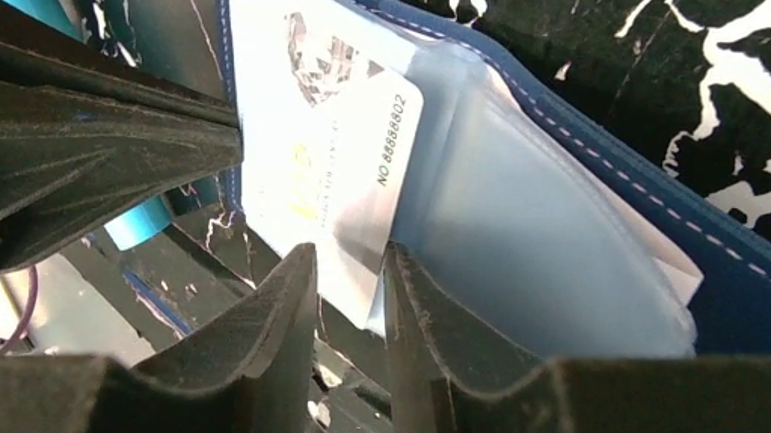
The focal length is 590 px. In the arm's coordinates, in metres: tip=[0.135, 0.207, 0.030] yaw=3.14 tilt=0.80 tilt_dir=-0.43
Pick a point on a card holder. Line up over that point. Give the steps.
Card holder: at (758, 300)
Spot straight below the gripper: (364, 246)
Offset right in the image ≈ 0.080 m
Offset up in the image ≈ 0.029 m (measured parallel to the ground, though from here the point appears below the landing spot)
Image right, in the arm's axes = (cos(yaw), sin(yaw)) = (cos(3.14), sin(3.14)) = (-1.000, 0.002)
Image up, in the arm's axes = (-sin(yaw), cos(yaw)) = (-0.002, -1.000)
Move = offset right × image right + offset up × image up = 0.080 × (-1.000, 0.002) + 0.029 × (-0.002, -1.000) = (-0.080, -0.029) m
New position = tip + move = (0.135, 0.207) + (-0.080, -0.029) = (0.055, 0.178) m
Length of the move = √((-0.080)² + (-0.029)²) = 0.085 m
Lined up before the move (within 0.02 m)? 0.085 ≥ 0.02, so no
